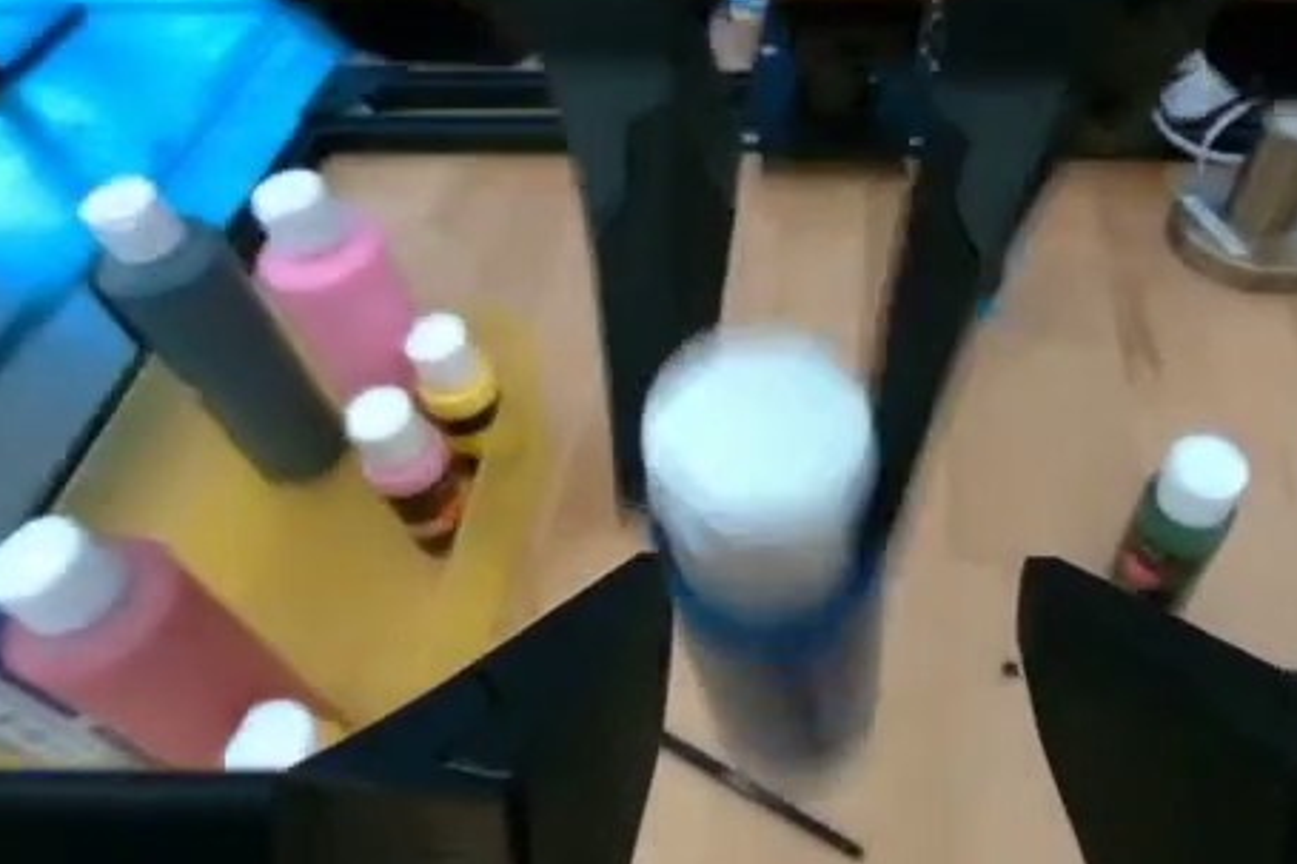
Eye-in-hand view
Going left to right through the image, is the pink bottle at (329, 278) the first of the pink bottle at (329, 278) and the white cap at (49, 580) you would count? -> no
If a gradient fades the image to black at its bottom edge, which of the white cap at (49, 580) or the pink bottle at (329, 278) would be dimmed more? -> the white cap
Approaching the pink bottle at (329, 278) to sweep it over to the white cap at (49, 580): come at it from the right or left, in camera terms? -> right
